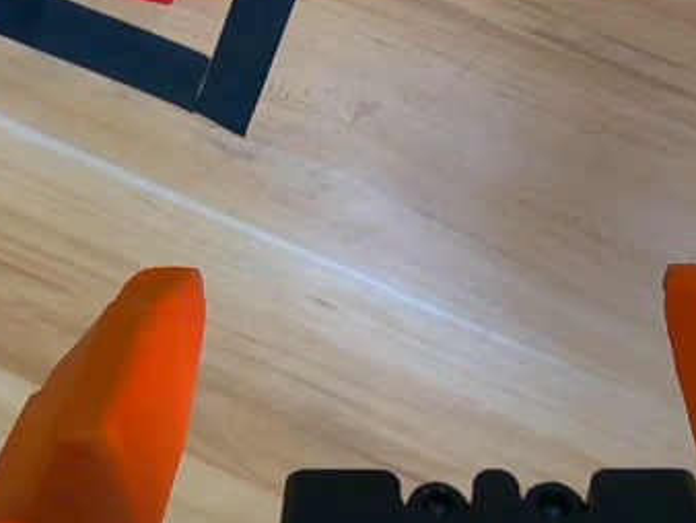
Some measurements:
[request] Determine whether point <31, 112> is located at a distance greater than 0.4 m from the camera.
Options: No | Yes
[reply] No
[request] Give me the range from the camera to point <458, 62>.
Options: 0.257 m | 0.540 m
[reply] 0.257 m
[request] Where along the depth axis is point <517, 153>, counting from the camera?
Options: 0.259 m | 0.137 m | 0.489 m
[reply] 0.259 m
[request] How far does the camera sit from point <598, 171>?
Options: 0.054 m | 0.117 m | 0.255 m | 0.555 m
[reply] 0.255 m
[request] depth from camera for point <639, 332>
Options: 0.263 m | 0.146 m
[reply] 0.263 m
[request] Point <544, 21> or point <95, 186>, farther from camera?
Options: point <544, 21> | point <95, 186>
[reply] point <95, 186>
